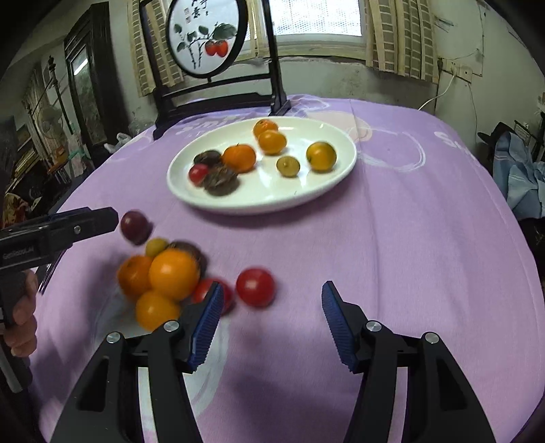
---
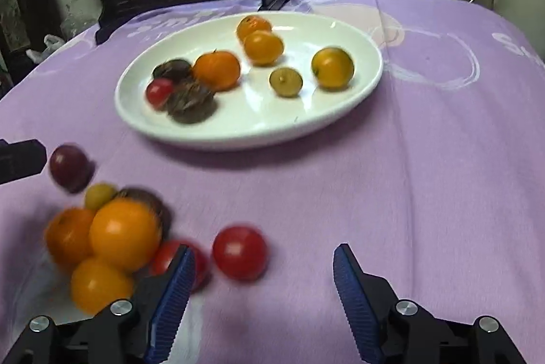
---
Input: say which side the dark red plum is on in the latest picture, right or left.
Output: left
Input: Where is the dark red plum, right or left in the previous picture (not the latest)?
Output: left
